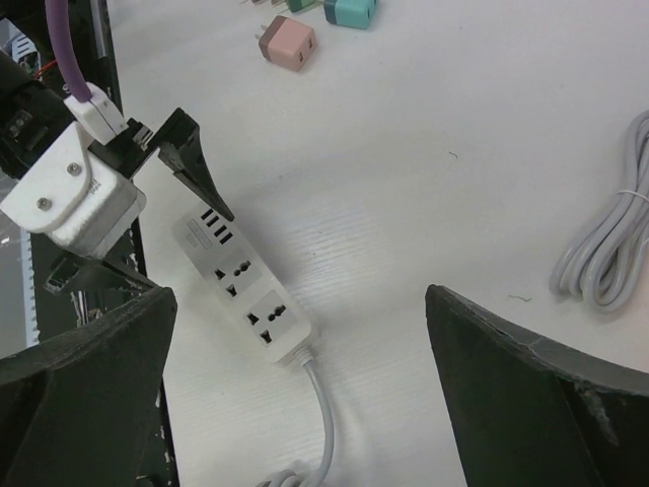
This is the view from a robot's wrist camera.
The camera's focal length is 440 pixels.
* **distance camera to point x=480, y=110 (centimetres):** 41
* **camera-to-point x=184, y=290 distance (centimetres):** 40
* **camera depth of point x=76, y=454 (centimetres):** 8
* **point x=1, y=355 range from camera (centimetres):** 41
